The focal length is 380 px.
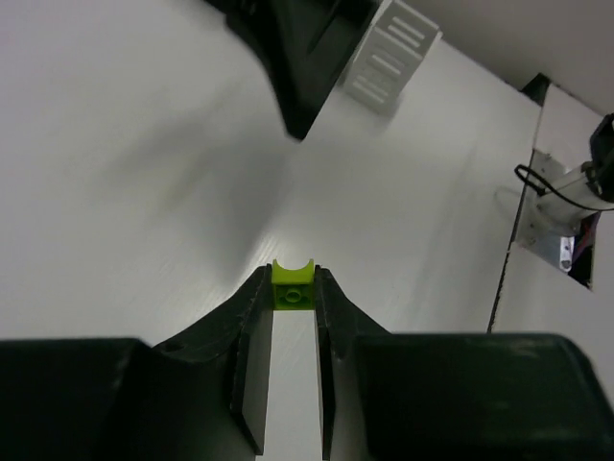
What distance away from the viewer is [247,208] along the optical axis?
417mm

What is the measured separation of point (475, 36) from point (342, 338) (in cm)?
80.9

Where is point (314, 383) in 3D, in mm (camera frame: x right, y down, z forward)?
(3, 146, 359)

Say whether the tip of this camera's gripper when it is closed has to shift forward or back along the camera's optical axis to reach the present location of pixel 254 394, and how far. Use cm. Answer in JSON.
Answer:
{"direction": "back", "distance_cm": 4.4}

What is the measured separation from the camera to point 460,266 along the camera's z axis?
0.47 metres

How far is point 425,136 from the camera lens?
1.820 ft

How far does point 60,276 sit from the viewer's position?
334mm

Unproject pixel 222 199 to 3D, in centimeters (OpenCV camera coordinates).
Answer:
(-9.7, -3.5, 41.3)

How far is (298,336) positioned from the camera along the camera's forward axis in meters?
0.37

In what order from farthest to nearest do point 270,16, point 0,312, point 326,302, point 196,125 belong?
point 196,125 → point 0,312 → point 270,16 → point 326,302

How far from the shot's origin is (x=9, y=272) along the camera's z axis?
0.32 m

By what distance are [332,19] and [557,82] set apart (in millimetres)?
671

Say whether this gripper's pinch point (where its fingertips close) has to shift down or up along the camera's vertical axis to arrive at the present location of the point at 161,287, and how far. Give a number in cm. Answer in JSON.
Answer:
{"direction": "down", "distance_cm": 3.5}

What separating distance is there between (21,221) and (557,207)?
647mm

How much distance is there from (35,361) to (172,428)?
0.03 meters

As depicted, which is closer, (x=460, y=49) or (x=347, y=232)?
(x=347, y=232)

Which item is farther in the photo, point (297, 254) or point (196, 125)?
point (196, 125)

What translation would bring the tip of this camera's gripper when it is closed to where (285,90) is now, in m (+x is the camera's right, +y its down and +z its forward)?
(-0.011, -0.119, 0.120)

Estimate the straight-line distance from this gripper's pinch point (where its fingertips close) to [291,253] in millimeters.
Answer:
261

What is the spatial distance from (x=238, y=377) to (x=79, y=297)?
12.24 inches

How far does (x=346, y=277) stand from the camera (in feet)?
1.37

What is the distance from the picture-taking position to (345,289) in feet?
1.35

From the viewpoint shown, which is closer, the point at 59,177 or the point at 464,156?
the point at 59,177

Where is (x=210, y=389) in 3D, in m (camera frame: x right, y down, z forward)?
(-0.017, 0.027, 0.063)

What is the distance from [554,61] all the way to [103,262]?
80.2 cm

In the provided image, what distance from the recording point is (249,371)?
0.10m

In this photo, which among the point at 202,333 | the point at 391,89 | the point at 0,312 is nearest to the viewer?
the point at 202,333
